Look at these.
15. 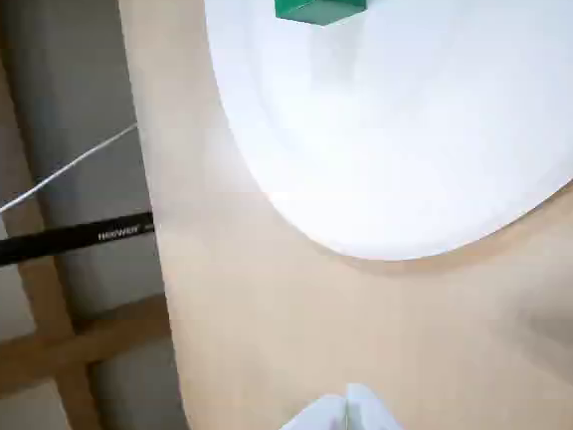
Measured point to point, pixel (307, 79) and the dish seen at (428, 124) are 0.053 m apart.
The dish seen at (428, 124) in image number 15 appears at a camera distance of 0.110 m.
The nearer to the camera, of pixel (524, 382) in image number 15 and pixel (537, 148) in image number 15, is pixel (537, 148) in image number 15.
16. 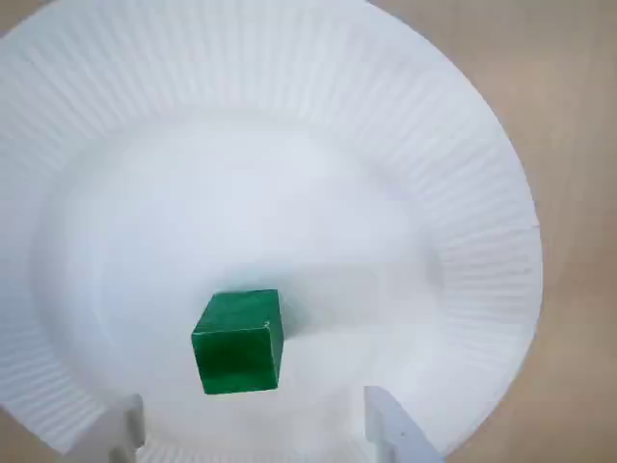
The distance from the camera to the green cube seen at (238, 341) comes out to 0.094 m.
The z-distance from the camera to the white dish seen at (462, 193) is 0.102 m.
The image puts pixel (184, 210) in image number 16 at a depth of 0.107 m.
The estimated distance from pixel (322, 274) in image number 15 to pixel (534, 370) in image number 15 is 0.086 m.
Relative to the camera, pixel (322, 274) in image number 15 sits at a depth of 0.168 m.
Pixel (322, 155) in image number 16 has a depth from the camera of 0.100 m.
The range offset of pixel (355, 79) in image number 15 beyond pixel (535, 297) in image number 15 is 0.021 m.
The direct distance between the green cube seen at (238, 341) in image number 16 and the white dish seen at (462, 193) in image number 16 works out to 0.080 m.
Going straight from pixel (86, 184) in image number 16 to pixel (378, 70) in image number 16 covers 0.091 m.
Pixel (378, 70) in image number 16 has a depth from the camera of 0.089 m.
